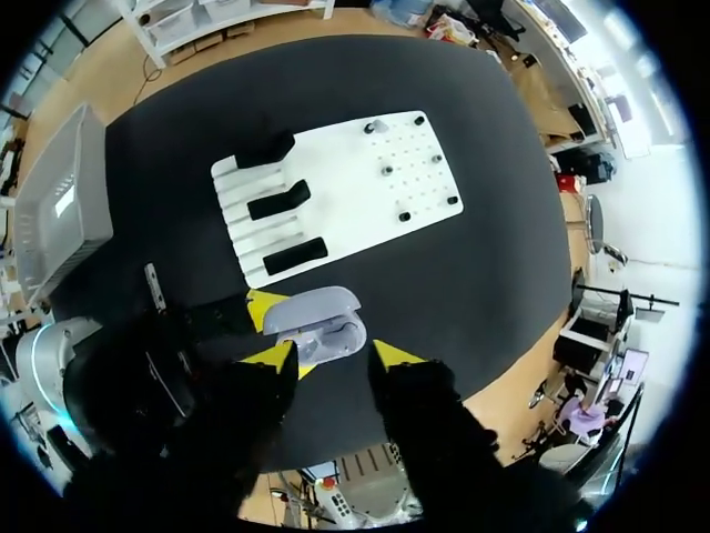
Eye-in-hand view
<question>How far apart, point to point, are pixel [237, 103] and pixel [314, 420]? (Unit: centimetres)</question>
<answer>My estimate is 45.0 cm.</answer>
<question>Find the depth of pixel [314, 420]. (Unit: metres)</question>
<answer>0.279 m from the camera.</answer>
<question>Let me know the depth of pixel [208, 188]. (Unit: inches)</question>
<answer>Close to 9.5 in.</answer>
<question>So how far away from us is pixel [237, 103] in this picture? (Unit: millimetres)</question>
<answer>It's roughly 239 mm from the lens.</answer>
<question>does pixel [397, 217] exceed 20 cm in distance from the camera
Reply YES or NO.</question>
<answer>YES</answer>
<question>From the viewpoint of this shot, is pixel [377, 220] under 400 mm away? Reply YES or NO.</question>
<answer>YES</answer>
